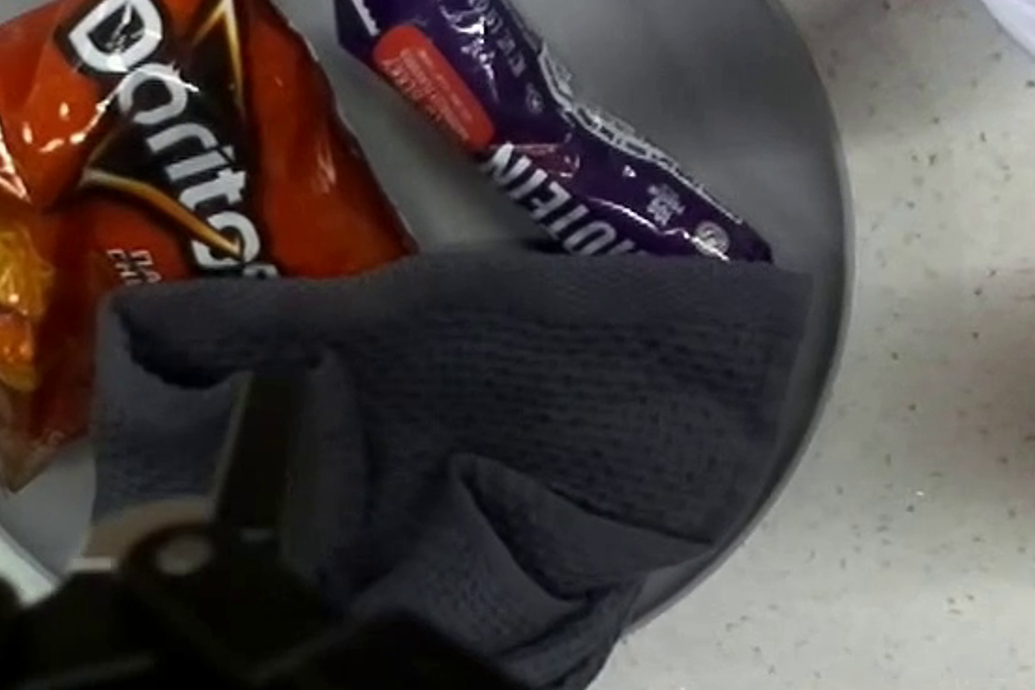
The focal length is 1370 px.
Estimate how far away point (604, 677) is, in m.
0.422
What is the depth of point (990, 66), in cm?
35.0
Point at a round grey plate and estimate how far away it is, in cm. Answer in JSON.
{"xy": [713, 29], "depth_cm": 34.4}
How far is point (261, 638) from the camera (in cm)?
10.0
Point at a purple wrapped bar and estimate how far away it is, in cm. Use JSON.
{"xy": [505, 68], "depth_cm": 33.1}
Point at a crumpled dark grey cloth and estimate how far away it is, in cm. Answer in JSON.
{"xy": [484, 405], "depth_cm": 35.1}
